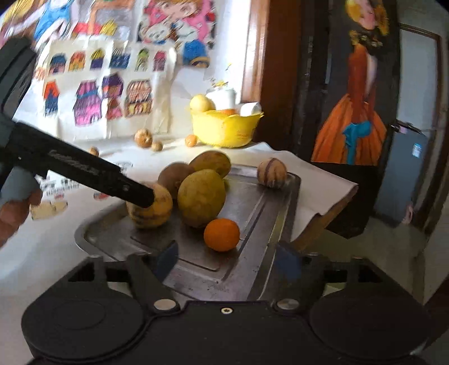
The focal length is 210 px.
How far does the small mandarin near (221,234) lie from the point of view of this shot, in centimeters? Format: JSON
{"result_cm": 18}
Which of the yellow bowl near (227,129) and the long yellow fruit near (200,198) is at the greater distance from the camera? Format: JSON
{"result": "yellow bowl"}
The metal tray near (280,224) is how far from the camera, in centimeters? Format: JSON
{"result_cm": 22}
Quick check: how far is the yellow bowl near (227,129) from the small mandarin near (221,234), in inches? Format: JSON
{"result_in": 15}
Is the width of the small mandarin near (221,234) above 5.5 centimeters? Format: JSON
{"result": false}
